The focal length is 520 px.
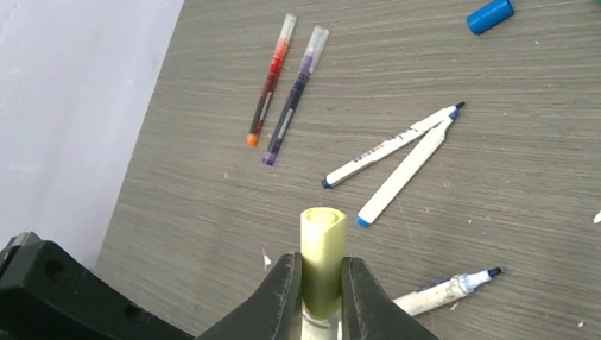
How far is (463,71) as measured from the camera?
0.381 metres

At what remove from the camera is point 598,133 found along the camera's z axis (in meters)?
0.300

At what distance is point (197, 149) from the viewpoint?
60.0 centimetres

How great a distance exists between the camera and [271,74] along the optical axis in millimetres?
531

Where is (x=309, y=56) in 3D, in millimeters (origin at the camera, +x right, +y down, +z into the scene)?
(9, -107, 499)

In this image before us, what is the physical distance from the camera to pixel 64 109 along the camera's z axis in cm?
69.8

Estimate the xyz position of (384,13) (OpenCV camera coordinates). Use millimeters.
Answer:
(74, -137, 458)

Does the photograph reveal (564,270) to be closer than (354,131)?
Yes

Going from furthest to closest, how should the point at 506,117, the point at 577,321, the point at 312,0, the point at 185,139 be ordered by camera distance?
the point at 185,139 → the point at 312,0 → the point at 506,117 → the point at 577,321

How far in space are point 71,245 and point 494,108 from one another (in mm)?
601

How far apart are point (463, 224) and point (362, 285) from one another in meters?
0.249

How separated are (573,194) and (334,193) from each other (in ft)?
0.627

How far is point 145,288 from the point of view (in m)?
0.591

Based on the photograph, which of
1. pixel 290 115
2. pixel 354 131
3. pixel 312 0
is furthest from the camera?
pixel 312 0

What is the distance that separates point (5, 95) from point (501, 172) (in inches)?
23.25

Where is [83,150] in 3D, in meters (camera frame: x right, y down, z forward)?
(-0.293, -0.025, 0.718)

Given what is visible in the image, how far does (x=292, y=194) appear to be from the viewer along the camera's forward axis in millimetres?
468

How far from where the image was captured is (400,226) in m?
0.378

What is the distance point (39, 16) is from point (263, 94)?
0.334 m

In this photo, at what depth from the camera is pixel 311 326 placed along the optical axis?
0.483 ft

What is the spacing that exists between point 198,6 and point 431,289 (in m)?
0.520

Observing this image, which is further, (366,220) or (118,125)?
(118,125)

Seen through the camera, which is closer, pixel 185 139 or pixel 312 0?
pixel 312 0
